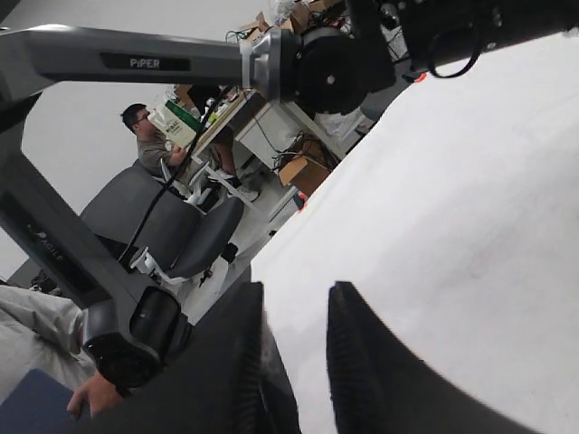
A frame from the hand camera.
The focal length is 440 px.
Prompt: Checking: how far is pixel (392,298) from my camera right now (cm)?
Response: 40.4 centimeters.

Prompt: How far does pixel (163,258) sit from pixel (80,185) (cm)?
Response: 162.3 centimeters.

Prompt: Which sits closer to the camera, pixel (431,413) or pixel (163,258), in this frame?
Response: Pixel (431,413).

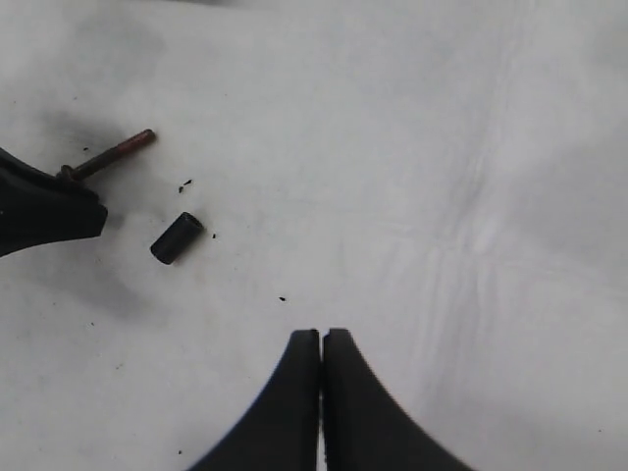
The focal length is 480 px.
Prompt: Checking: how far is pixel (521,271) from my camera right now (cm)?
Response: 28.9 centimeters.

Prompt: How far does pixel (206,338) sit from pixel (521,271) (cm)?
Response: 20.6 centimeters.

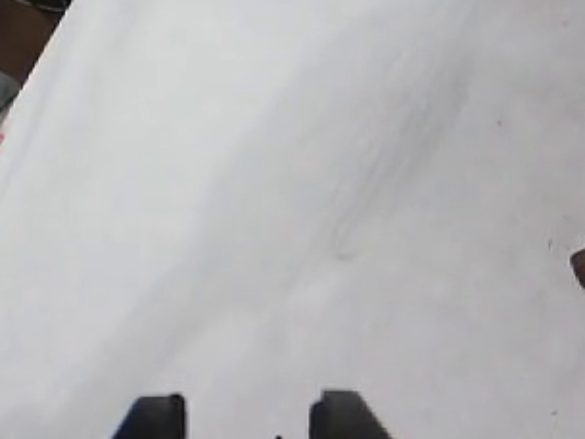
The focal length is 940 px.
Prompt: Checking: how far is pixel (516,384) from my camera right now (cm)?
Response: 31.9 centimeters.

Prompt: How far does pixel (511,353) sit from pixel (516,384) (cm)?
Response: 1.1 centimeters.

